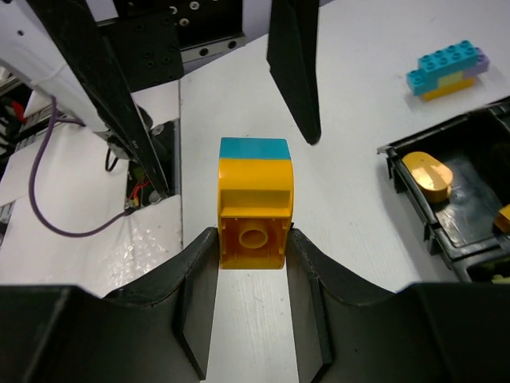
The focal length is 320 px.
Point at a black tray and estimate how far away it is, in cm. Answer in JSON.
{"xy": [470, 143], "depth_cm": 39.7}
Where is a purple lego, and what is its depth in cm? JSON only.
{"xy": [482, 64], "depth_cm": 41.2}
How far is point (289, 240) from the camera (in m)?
0.129
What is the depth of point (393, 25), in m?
0.561
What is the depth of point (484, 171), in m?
0.378
